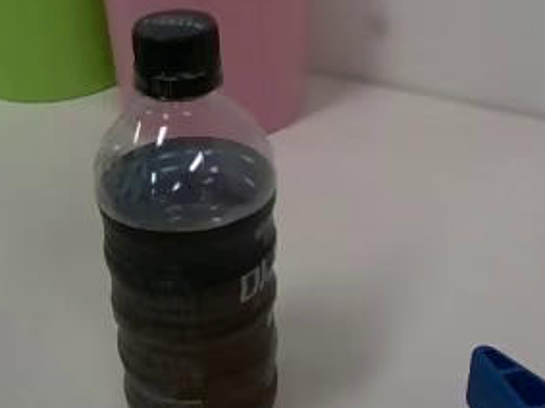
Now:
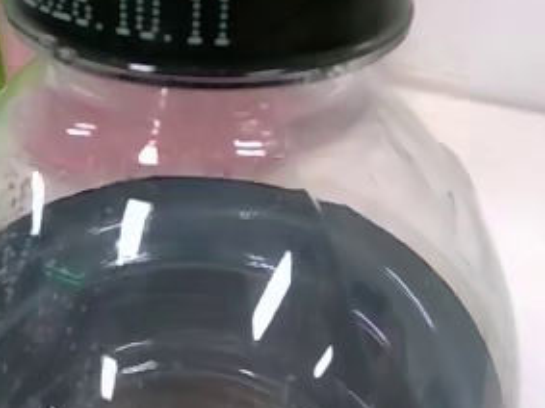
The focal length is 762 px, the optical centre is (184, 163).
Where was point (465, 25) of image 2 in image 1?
[433, 47]
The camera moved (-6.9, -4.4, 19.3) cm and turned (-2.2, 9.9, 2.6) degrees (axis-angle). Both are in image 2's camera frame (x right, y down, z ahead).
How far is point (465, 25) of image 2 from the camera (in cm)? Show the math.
Same point in image 1: (433, 47)
Lens distortion: small
Without the rotation = (433, 47) rotated by (2.2, -9.9, -2.6) degrees = (289, 14)
Shift in x = 289 - 465 = -176 px
Pixels from centre = 289 - 184 = 105 px
Depth = (focal length * move right - pixels from centre * move ahead) / shift = (762 * (-6.9) - 105 * 19.3) / (-176) = (-5257.8 - 2026.5) / (-176) = -7284.3 / (-176) = 41.4 cm
